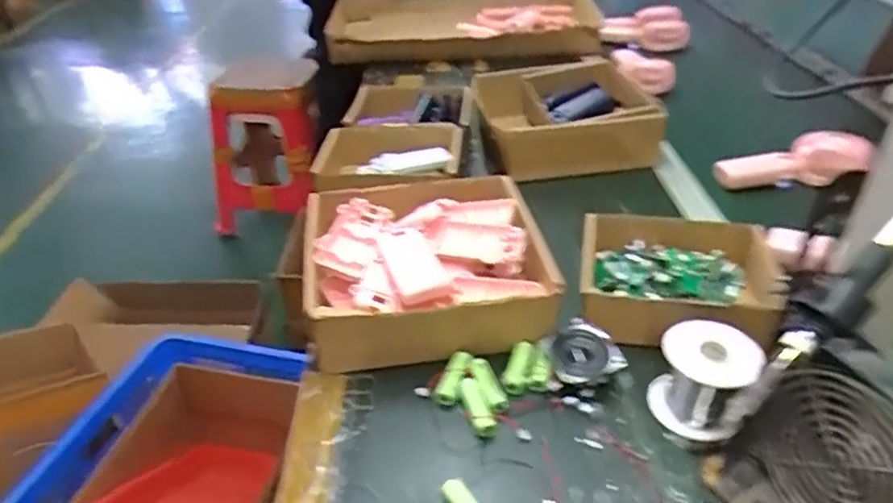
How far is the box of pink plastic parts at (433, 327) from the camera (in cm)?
61.3
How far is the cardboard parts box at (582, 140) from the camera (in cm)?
87.9
